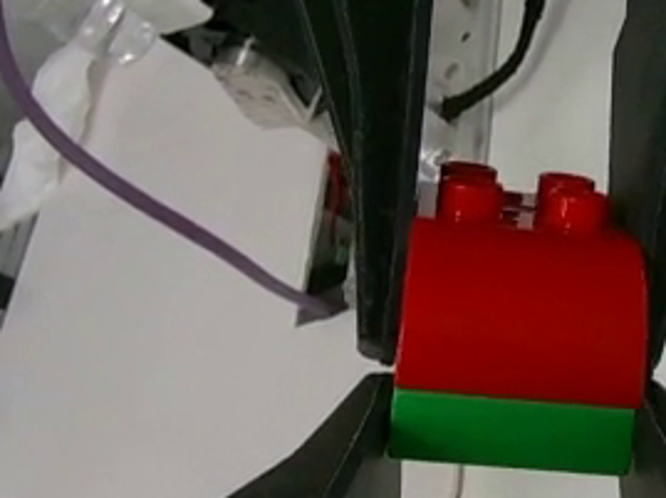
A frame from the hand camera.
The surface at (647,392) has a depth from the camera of 5.0 in.
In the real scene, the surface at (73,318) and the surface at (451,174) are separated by 27.0 in, point to point.
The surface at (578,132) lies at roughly 18.9 in from the camera.
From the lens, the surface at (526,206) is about 5.5 in away.
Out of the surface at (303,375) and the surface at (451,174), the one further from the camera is the surface at (303,375).
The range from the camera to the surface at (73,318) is 31.1 in.
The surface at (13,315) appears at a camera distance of 34.2 in.
